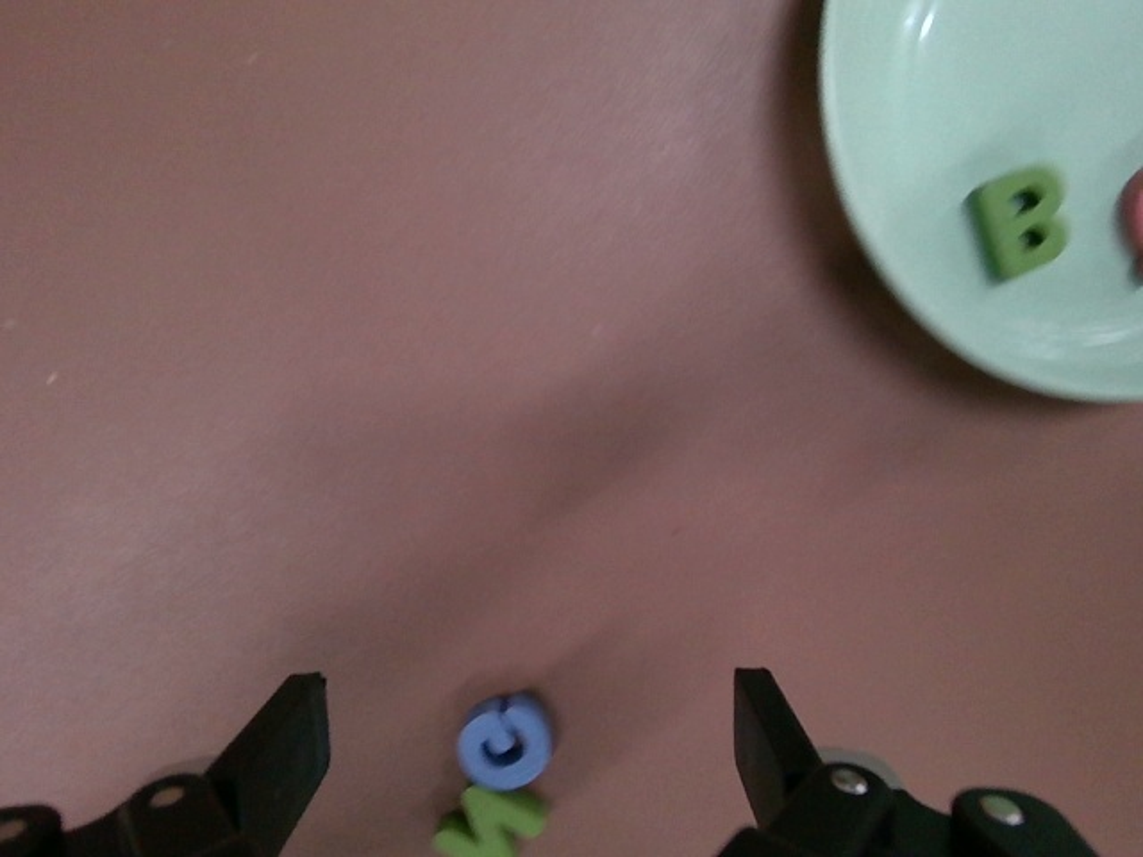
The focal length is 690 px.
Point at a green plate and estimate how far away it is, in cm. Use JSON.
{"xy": [947, 93], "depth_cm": 21.4}
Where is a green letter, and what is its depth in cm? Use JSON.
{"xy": [1013, 206], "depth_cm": 21.7}
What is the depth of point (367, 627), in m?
0.239
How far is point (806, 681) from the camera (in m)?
0.250
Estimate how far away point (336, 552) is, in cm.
23.4
